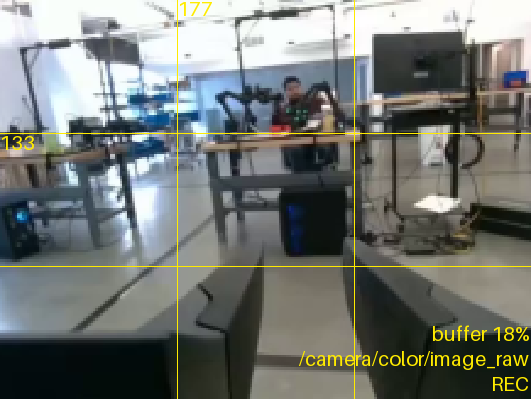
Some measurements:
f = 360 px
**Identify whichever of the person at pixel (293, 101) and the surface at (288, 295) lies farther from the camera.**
person at pixel (293, 101)

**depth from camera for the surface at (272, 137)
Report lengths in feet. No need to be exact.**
9

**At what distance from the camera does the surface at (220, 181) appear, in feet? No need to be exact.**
9

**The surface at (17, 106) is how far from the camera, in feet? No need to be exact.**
14

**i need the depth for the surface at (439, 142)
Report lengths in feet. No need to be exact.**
16

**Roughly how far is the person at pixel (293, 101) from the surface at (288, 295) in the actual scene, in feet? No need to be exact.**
5

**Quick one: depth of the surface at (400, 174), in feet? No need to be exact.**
14

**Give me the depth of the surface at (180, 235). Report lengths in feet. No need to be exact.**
11

